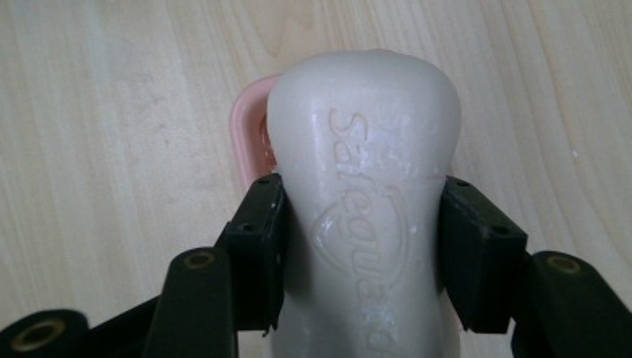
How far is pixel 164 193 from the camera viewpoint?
17.9cm

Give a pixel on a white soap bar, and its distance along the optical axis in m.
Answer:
(362,180), 0.067 m

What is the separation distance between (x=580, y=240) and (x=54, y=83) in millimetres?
279

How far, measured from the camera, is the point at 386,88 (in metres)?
0.067

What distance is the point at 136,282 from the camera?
177mm

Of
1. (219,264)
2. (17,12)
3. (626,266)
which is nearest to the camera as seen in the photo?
(219,264)

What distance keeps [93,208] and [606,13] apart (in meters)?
0.279

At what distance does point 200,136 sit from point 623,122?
0.211 m

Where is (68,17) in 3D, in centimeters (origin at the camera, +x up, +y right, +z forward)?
(8.7, -13.2, 18.7)

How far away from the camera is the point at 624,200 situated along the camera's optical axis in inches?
6.59

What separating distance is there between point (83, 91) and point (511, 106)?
0.721 feet

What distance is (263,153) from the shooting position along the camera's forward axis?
14.7 centimetres

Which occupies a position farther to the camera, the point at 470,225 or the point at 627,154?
the point at 627,154

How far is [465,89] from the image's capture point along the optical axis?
6.86 inches

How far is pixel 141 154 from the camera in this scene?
181 mm

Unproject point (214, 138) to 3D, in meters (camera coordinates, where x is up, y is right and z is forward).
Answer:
(0.021, -0.051, 0.179)

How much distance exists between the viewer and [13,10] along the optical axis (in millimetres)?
189

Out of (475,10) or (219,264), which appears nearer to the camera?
(219,264)
